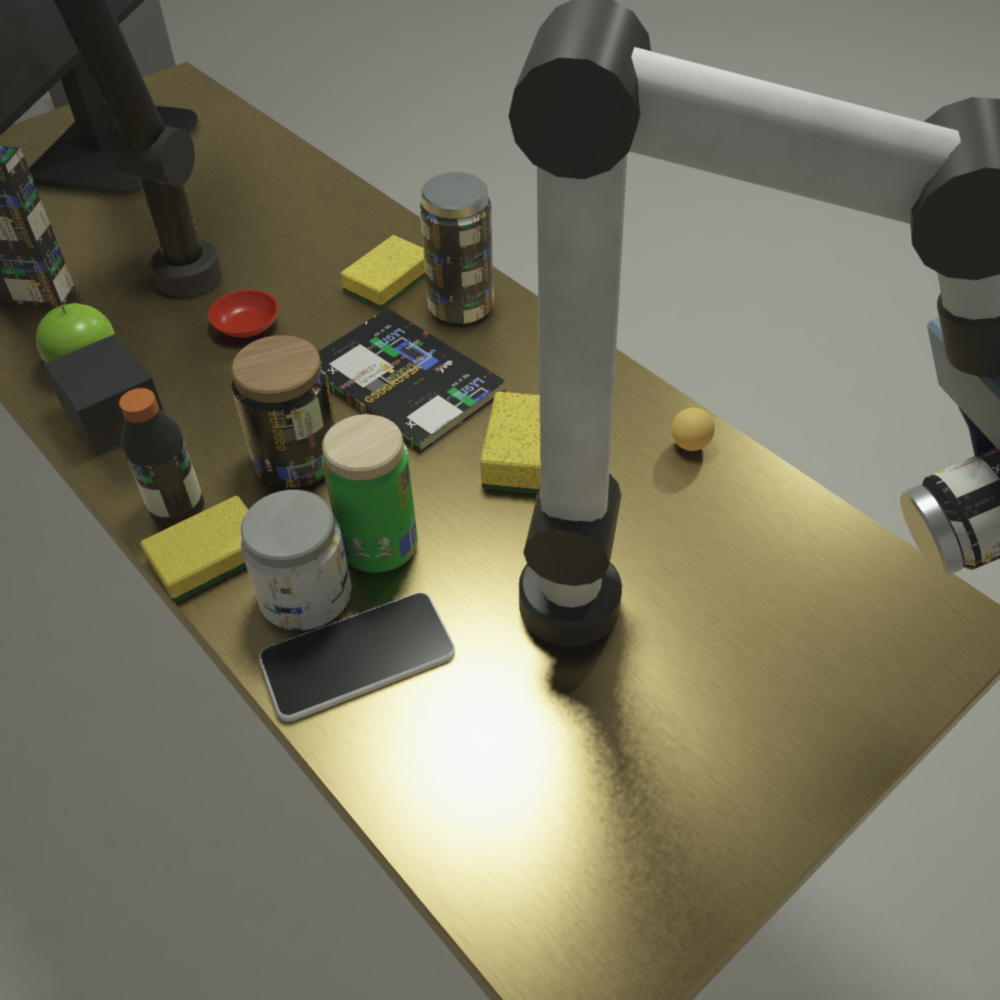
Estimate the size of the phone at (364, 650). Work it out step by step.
Physical span ≈ 15.6 cm
Endpoints: (269, 688), (442, 621)
Span in the image = sqrt((442 - 269)^2 + (688 - 621)^2) = 186 px
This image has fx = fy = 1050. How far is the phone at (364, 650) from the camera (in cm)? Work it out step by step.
Distance = focal length * physical span / span in the image = 1050 * 15.6 / 186 = 88.1 cm
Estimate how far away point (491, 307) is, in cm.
120.3
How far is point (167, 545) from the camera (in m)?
0.949
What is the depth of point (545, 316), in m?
0.673
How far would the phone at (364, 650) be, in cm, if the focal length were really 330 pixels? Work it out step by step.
Distance = focal length * physical span / span in the image = 330 * 15.6 / 186 = 27.7 cm
